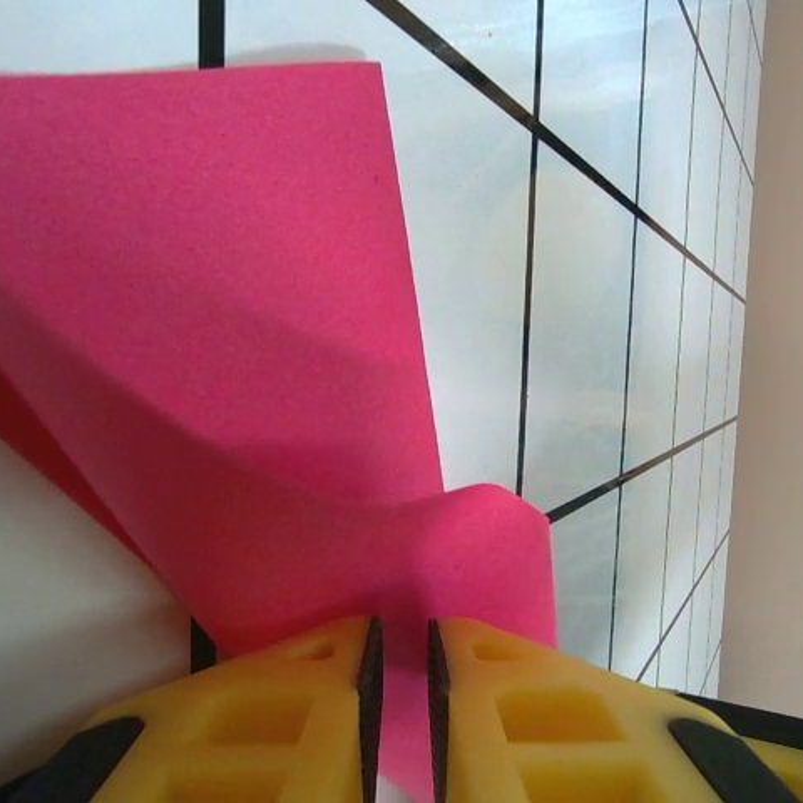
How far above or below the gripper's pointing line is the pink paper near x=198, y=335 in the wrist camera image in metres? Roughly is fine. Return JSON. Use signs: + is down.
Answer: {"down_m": -0.05}
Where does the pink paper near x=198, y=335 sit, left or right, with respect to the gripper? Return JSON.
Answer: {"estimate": "left"}
